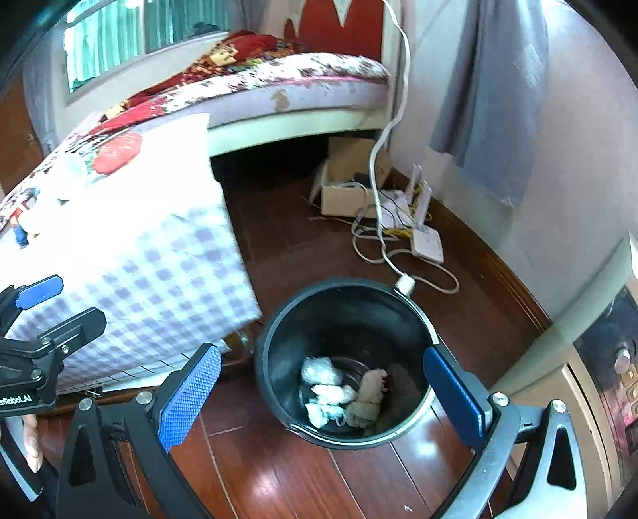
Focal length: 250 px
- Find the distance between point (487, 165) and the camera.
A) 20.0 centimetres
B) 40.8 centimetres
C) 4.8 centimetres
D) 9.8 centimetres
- B
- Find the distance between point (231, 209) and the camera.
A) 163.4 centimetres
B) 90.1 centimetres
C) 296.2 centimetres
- B
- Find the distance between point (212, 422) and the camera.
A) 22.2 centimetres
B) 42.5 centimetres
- B
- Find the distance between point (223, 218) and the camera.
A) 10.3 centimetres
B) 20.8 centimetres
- B
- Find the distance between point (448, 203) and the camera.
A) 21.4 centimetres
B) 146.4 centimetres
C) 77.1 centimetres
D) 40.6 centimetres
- C
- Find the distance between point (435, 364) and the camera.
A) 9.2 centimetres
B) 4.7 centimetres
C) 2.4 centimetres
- A
